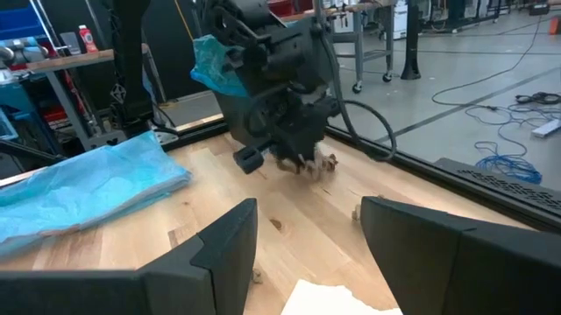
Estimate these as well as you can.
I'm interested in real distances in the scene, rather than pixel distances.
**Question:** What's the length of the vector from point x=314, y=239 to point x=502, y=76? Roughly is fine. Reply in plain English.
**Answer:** About 3861 mm, straight-line.

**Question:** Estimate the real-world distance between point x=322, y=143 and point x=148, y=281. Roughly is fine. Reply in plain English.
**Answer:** About 565 mm.

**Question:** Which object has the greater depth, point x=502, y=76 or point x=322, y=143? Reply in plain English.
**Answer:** Point x=502, y=76, I'd say.

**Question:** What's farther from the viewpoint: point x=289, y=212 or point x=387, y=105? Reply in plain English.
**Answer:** Probably point x=387, y=105.

